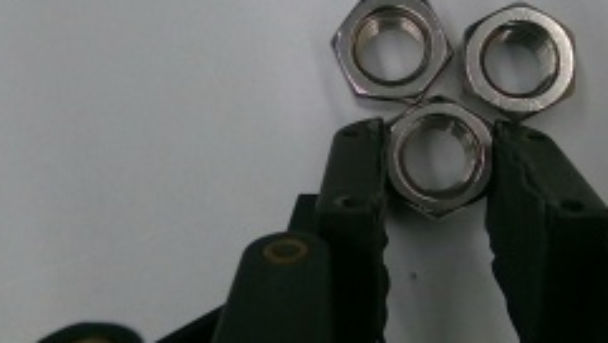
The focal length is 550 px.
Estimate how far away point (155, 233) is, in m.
0.117
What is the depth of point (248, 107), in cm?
11.9
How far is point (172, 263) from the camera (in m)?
0.116
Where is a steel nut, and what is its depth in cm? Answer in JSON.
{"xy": [437, 114], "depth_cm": 9.1}
